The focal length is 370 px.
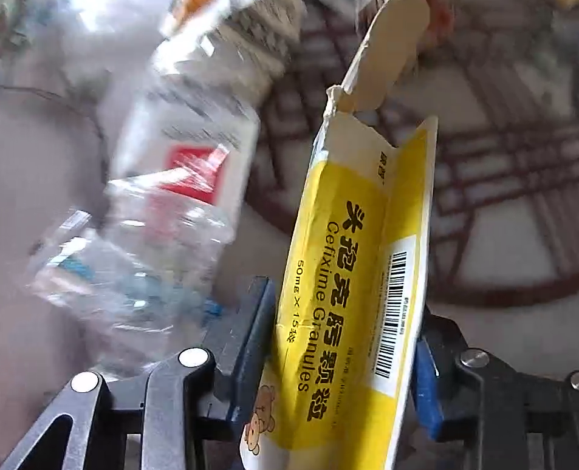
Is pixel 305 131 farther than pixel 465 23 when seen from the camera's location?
No

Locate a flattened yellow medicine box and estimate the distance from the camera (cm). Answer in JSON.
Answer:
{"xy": [353, 284], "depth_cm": 10.4}

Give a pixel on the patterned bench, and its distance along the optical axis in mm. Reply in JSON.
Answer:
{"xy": [542, 205], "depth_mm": 203}

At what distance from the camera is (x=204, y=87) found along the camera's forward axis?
0.566 feet

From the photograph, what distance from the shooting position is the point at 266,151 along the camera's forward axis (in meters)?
0.214

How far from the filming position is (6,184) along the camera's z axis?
20.6 centimetres

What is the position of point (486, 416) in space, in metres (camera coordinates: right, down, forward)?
(0.038, 0.038, 0.062)

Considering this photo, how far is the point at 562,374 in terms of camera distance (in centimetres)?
16.6

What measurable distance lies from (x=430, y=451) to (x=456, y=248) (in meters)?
0.112

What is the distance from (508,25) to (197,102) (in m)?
0.300

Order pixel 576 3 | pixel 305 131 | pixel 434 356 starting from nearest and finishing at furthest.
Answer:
pixel 434 356
pixel 305 131
pixel 576 3

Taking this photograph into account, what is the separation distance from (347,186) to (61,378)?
18.2 cm

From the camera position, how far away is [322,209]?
0.342ft

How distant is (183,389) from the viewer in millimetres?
75

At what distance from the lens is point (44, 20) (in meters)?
0.266

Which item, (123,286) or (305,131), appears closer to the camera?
(123,286)

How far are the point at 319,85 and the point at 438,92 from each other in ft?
0.276

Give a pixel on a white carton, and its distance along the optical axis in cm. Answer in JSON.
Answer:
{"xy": [195, 138], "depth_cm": 15.1}

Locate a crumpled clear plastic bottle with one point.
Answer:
(131, 260)

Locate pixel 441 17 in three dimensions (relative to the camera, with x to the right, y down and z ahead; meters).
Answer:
(0.100, -0.145, 0.206)

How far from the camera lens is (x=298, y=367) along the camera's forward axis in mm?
96
